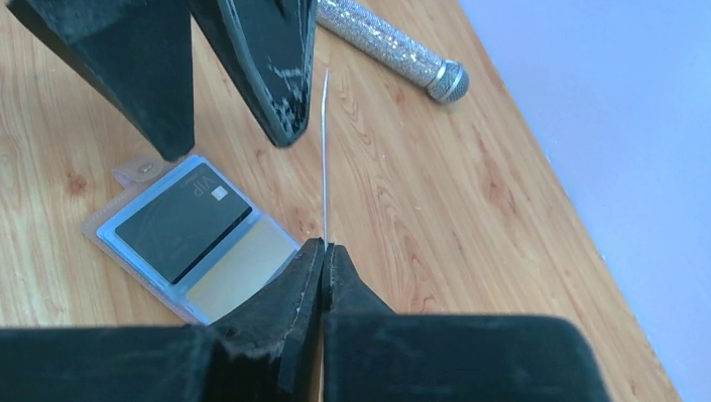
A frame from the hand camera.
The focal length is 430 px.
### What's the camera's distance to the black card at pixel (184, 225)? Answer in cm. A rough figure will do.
30 centimeters

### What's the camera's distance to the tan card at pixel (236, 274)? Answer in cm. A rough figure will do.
31 centimeters

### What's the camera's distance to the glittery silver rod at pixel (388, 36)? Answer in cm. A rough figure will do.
49 centimeters

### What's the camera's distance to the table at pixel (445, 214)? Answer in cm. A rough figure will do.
47 centimeters

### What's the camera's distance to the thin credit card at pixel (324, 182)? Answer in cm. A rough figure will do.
39 centimeters

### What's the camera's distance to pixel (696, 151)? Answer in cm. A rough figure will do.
51 centimeters

